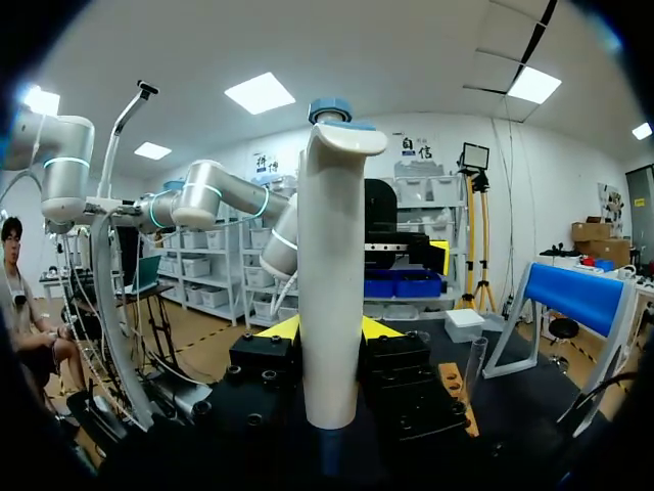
[request] Where along the depth axis is the point at 213,93, counting from the camera? No need to be exact.
[reply] 1.7 metres
[request] Please determine how far apart the rack at 453,387 and the point at 391,154 are. No need to be exact.
[reply] 2.5 metres
[request] am i right that the rack at 453,387 is further from camera than the point at 411,116
True or false?
[reply] false
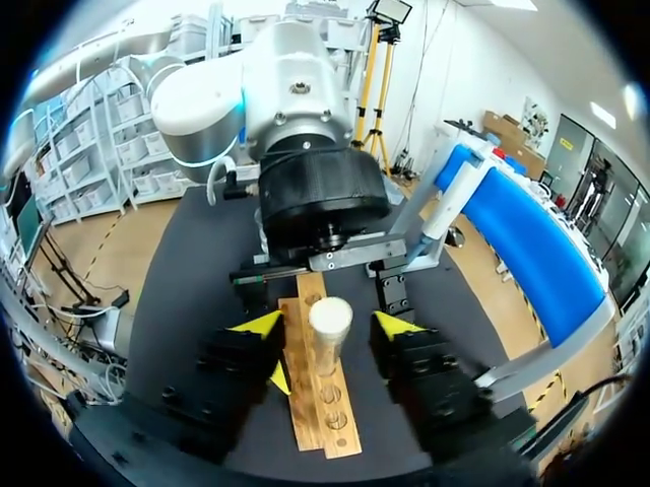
[request] Where along the depth axis is the point at 457,223, counting from the camera? No need to be exact.
[reply] 1.9 metres
[request] Please determine how far apart the point at 295,263 and the point at 397,179 are. No need to be exact.
[reply] 2.5 metres
[request] am i right that the point at 287,265 is further from camera than the point at 463,240
True or false?
[reply] false
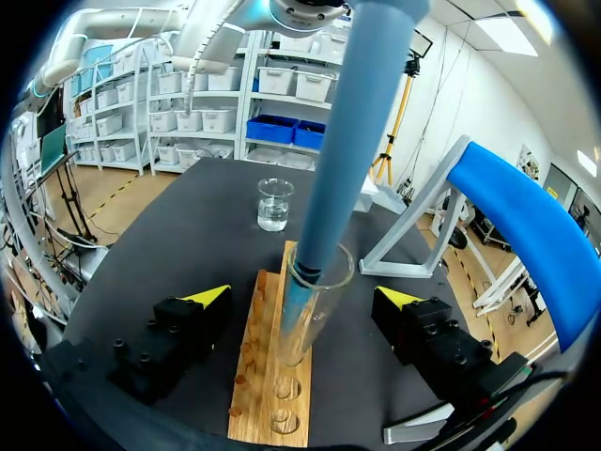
[request] Where along the depth axis is the rack at 268,377, counting from the camera? No need to be exact.
[reply] 0.1 metres
[request] Please determine how far apart the rack at 268,377 and the point at 210,146 are. No need to be exact.
[reply] 2.2 metres
[request] am i right that the point at 251,92 is further from camera than the point at 269,109
True or false?
[reply] false
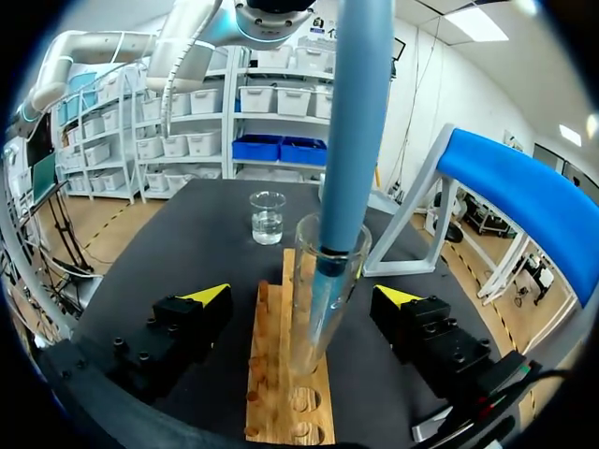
[request] Where along the depth axis is the point at 254,76, counting from the camera? No need to be exact.
[reply] 1.5 metres
[request] Please determine how far apart the point at 213,97 and the point at 309,136 are. No need to be exact.
[reply] 1.1 metres
[request] am i right that the point at 155,273 is further from camera than the point at 406,122
True or false?
[reply] false
